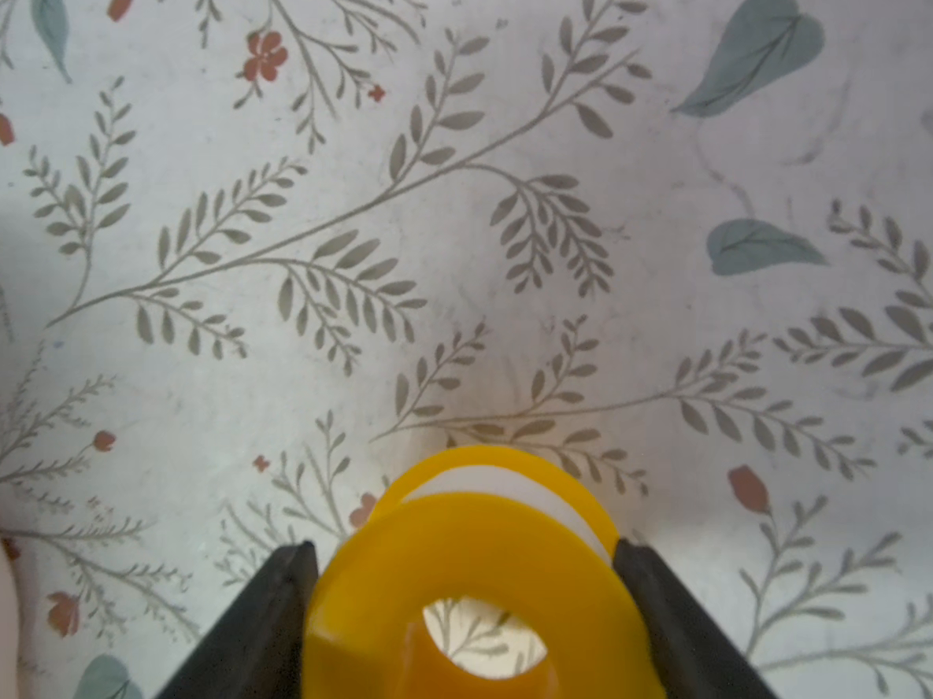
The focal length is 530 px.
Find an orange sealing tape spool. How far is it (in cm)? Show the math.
Position in the image: (487, 527)
Endpoints: (311, 603), (634, 603)
Size in the image = 634 - 311 = 323 px
Physical size: about 4.9 cm
Depth = focal length * physical size / size in the image = 530 * 4.9 / 323 = 8.0 cm
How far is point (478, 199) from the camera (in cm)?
12.8
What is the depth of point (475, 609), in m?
0.126
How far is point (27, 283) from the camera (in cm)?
15.3
